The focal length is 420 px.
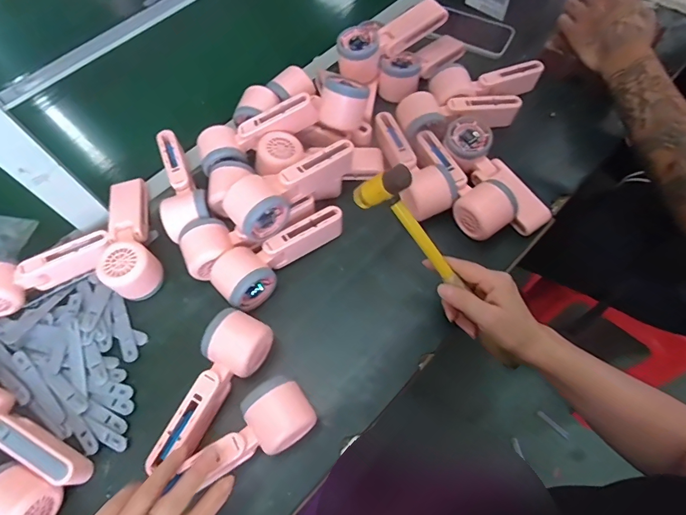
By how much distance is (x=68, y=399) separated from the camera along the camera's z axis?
43.8 cm

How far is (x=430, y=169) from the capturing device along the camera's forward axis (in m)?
0.502

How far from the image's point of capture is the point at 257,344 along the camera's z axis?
43.9cm

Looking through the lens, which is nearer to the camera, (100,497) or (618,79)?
(100,497)

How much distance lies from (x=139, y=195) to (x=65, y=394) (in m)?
0.247

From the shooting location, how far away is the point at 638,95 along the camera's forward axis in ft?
1.647

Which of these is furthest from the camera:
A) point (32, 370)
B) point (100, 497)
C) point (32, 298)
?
point (32, 298)

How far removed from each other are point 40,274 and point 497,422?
3.330ft

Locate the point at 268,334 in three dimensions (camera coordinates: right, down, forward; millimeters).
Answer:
(-81, 83, 448)

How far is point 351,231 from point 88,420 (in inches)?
13.99

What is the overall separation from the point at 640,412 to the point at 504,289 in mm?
172

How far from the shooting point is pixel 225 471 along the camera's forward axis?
36.6 cm

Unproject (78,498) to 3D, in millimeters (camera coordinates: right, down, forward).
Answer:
(-258, 235, 405)

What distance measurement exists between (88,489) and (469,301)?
0.419 meters

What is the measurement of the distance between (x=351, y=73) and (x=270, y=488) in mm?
537

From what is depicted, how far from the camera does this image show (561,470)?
0.982 metres

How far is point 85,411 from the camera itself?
43.4cm

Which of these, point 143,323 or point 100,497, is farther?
point 143,323

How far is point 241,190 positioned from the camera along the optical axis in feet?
1.526

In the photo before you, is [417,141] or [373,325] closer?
[373,325]

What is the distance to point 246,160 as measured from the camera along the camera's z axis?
0.548m

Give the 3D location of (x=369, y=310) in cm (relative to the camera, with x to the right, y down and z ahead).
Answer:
(3.1, 6.2, 48.7)

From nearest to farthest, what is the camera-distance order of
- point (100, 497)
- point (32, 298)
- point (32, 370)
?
point (100, 497) < point (32, 370) < point (32, 298)
